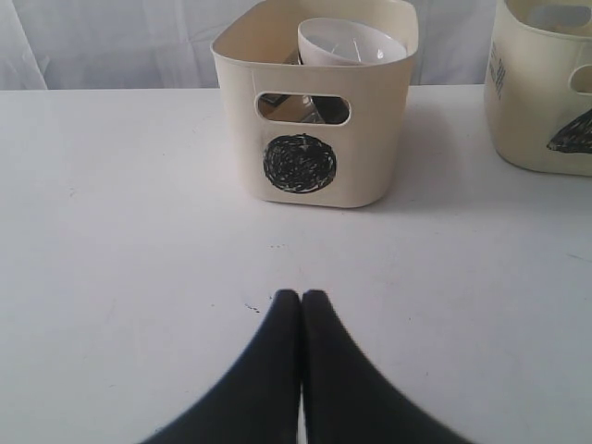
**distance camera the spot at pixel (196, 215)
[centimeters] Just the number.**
43.7

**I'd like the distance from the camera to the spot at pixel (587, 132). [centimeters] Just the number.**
43.4

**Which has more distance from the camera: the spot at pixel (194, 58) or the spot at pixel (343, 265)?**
spot at pixel (194, 58)

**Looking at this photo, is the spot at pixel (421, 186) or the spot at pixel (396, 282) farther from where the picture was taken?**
spot at pixel (421, 186)

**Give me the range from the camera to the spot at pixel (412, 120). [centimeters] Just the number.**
60.4

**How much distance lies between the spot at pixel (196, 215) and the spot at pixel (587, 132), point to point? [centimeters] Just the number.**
37.9

